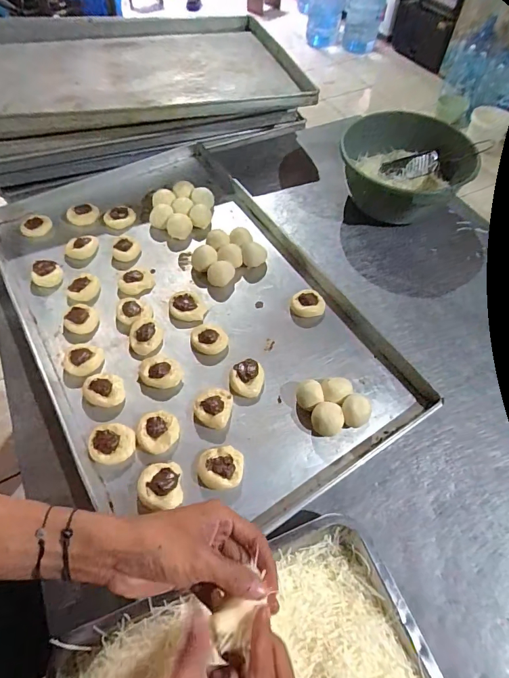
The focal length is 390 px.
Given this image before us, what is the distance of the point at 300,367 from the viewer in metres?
0.590

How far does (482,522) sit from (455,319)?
314mm

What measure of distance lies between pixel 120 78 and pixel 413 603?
41.07 inches

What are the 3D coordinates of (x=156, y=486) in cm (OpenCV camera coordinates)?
(-11.7, 17.6, 46.7)

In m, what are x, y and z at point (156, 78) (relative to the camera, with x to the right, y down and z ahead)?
(-0.218, -0.577, 0.864)

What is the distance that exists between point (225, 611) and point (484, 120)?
2.883 meters

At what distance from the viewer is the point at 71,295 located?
0.642 metres

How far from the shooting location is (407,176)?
790mm

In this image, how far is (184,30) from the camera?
107.4 centimetres

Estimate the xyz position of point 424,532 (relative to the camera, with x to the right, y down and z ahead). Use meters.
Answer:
(0.206, 0.236, 0.476)

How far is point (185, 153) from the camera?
868 mm

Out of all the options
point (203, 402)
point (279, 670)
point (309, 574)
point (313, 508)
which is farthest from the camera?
point (203, 402)

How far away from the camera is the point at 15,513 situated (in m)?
0.300

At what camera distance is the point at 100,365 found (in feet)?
1.881

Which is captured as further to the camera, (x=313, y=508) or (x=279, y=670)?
(x=313, y=508)

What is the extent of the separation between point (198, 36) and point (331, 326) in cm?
93.2

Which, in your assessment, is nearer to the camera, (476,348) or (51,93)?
(476,348)

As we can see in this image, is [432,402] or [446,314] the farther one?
[446,314]

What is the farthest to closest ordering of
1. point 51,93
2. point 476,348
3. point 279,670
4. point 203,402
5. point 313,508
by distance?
point 51,93 > point 476,348 > point 203,402 > point 313,508 > point 279,670

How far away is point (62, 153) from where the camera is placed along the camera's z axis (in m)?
0.782

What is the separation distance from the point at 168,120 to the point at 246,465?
0.705m

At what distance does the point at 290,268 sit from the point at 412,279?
0.721ft

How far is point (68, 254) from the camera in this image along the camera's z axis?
69.0cm
